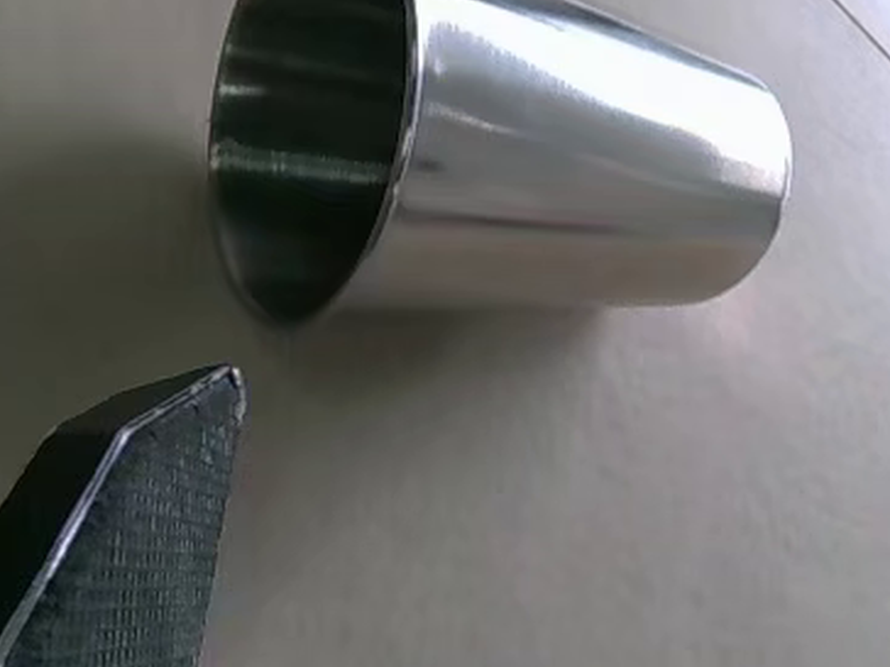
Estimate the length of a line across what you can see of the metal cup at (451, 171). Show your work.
Actual size ≈ 9.8 cm
Edge pixels: (220, 59), (713, 298)
Apparent size = √((713 − 220)² + (298 − 59)²) = 548 px
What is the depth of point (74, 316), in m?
0.129
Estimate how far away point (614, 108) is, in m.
0.144
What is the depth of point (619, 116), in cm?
14.5
